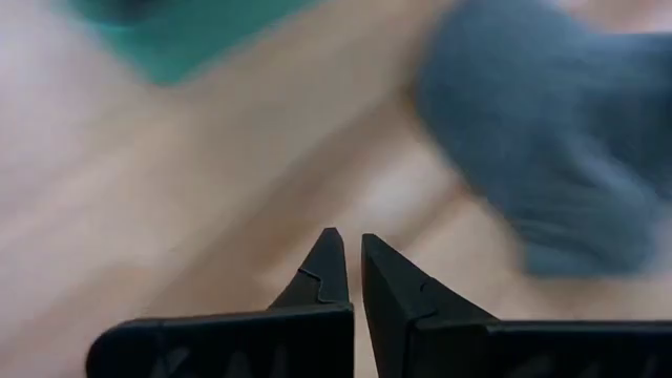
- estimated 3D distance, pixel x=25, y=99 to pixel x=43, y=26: 4.4 centimeters.
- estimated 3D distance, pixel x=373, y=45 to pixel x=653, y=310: 26.5 centimeters.
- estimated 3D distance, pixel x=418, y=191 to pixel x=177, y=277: 15.0 centimeters.
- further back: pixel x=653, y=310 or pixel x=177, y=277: Pixel x=653, y=310.
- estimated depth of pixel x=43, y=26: 19.3 centimeters.
